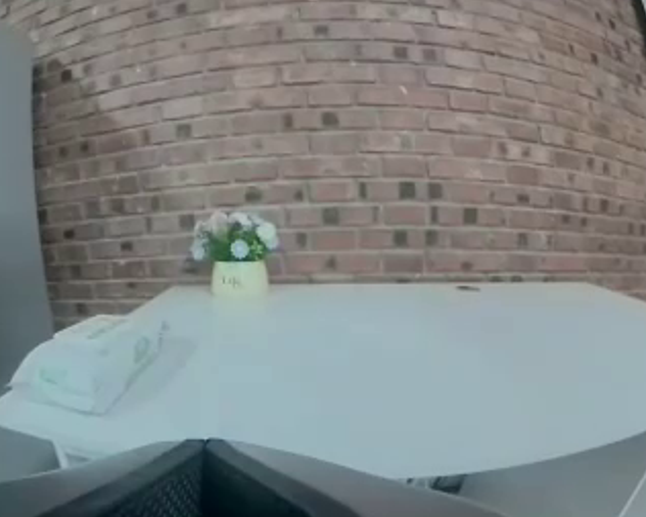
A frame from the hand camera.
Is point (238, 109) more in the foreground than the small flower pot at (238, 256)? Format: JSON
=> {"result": false}
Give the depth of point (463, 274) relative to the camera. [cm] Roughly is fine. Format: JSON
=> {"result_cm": 85}
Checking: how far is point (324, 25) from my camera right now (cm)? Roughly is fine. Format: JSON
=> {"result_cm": 71}
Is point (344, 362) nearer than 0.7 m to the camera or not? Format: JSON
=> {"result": true}
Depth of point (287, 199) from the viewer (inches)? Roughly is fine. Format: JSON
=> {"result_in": 30}
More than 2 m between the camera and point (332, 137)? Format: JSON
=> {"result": false}
